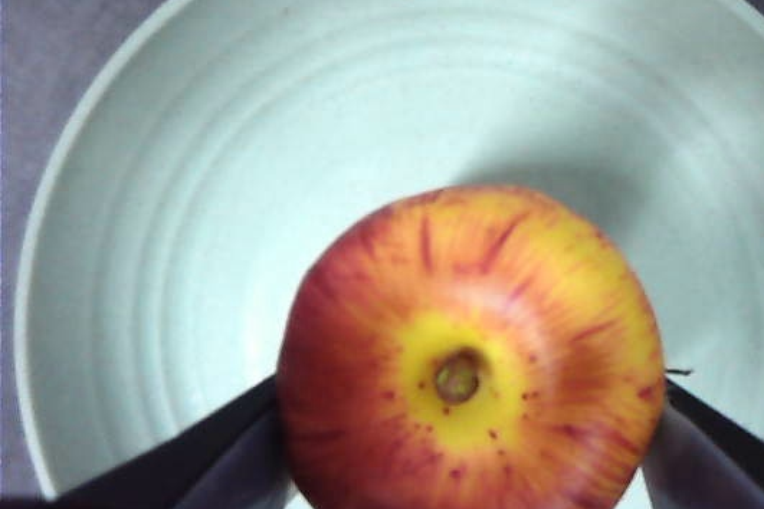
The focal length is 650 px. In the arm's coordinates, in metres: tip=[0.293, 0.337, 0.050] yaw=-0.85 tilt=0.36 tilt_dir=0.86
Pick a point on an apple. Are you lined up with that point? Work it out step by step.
Apple: pixel (468, 375)
Going straight down, the gripper lands at: (471, 383)
Gap right in the picture ≈ 0.002 m
Gap up in the picture ≈ 0.008 m
Picture right, in the arm's axes = (cos(yaw), sin(yaw)) = (cos(-0.85), sin(-0.85)) = (0.660, -0.751)
Picture up, in the arm's axes = (-sin(yaw), cos(yaw)) = (0.751, 0.660)
Move = gap right × picture right + gap up × picture up = 0.002 × (0.660, -0.751) + 0.008 × (0.751, 0.660) = (0.007, 0.004) m
New position = tip + move = (0.293, 0.337) + (0.007, 0.004) = (0.300, 0.341) m
Length of the move = √(0.007² + 0.004²) = 0.008 m
Lined up (within 0.02 m)? 0.008 < 0.02, so yes
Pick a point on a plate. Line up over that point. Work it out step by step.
Plate: pixel (187, 131)
Going straight down, the gripper lands at: (471, 383)
Gap right in the picture ≈ -0.069 m
Gap up in the picture ≈ 0.054 m
Picture right, in the arm's axes = (cos(yaw), sin(yaw)) = (cos(-0.85), sin(-0.85)) = (0.660, -0.751)
Picture up, in the arm's axes = (-sin(yaw), cos(yaw)) = (0.751, 0.660)
Move = gap right × picture right + gap up × picture up = -0.069 × (0.660, -0.751) + 0.054 × (0.751, 0.660) = (-0.005, 0.087) m
New position = tip + move = (0.293, 0.337) + (-0.005, 0.087) = (0.288, 0.424) m
Length of the move = √((-0.005)² + 0.087²) = 0.087 m
Lined up before moving (within 0.02 m)? 0.087 ≥ 0.02, so no
